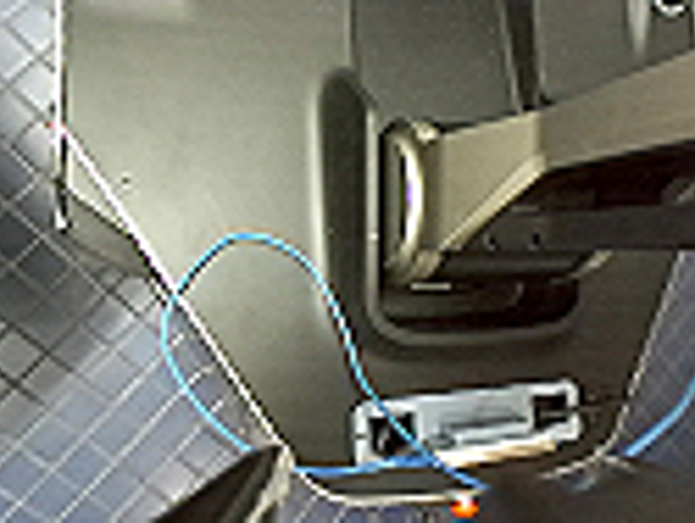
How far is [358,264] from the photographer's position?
387 mm

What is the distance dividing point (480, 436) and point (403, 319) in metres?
0.12

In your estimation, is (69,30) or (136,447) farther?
(136,447)

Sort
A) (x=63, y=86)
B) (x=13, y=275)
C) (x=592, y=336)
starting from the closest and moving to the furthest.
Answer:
(x=63, y=86) → (x=592, y=336) → (x=13, y=275)

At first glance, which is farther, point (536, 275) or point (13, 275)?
point (13, 275)

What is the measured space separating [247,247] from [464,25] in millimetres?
321

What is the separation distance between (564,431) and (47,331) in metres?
0.61

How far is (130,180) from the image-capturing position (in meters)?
0.36

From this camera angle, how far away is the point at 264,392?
38.7 cm

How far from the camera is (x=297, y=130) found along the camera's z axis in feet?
1.32

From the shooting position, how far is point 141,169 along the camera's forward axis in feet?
1.19

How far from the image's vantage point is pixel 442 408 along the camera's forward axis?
426mm

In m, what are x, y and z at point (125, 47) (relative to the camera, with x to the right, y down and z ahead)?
(-0.164, -0.158, 0.370)

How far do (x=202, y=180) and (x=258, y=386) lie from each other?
6.44 inches

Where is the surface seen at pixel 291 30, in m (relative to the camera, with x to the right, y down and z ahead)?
(-0.045, -0.189, 0.412)

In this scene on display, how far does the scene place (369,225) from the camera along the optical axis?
1.239 feet

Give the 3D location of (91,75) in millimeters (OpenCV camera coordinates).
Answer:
(-184, -134, 360)

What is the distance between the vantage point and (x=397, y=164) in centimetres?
36.3

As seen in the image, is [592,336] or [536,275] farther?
[592,336]

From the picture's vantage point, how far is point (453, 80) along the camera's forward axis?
1.600 feet

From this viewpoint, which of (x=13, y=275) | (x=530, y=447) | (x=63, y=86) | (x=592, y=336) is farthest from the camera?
(x=13, y=275)

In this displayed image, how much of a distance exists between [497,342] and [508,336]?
0.01m

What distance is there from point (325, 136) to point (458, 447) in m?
0.27
